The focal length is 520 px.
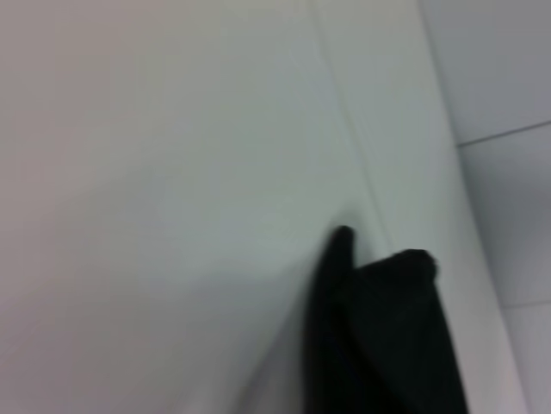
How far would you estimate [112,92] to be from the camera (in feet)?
0.555

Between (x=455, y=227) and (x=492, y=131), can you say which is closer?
(x=455, y=227)

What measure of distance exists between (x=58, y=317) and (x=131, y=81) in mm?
84

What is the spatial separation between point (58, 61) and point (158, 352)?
0.091m

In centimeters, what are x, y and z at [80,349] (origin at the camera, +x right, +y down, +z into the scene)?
(-4.9, 3.7, 13.8)

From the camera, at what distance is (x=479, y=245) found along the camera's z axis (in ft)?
3.175

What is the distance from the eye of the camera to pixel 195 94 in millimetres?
213

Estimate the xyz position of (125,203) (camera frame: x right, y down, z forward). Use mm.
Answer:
(-45, -2, 163)

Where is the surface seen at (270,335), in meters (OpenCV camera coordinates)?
(0.001, 0.055, 0.230)

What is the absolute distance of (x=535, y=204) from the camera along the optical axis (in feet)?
3.113

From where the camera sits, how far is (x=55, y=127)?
14.6 cm

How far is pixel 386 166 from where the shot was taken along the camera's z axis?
47.4 centimetres

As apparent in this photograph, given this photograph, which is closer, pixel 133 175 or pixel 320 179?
pixel 133 175

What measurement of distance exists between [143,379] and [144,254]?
0.038m

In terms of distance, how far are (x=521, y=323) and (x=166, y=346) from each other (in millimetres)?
1037

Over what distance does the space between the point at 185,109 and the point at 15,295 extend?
0.339 feet

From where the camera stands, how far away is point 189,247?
7.44 inches

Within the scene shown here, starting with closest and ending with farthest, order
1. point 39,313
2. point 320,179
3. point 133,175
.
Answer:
point 39,313 < point 133,175 < point 320,179

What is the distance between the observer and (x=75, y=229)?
14.4cm

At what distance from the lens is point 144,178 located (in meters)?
0.174

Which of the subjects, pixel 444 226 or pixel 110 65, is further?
pixel 444 226

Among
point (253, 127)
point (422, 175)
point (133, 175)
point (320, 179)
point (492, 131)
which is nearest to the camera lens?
point (133, 175)

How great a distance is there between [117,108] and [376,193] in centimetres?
29.2
